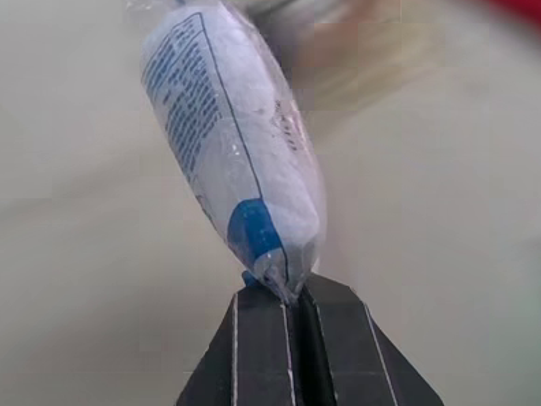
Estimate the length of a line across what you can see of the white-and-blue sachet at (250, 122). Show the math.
True size: about 2.6 cm
Endpoints: (175, 158), (295, 102)
Size in the image = sqrt((295 - 175)^2 + (158 - 102)^2) = 132 px
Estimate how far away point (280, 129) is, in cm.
9.5
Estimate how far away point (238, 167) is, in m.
0.091
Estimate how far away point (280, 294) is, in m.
0.084
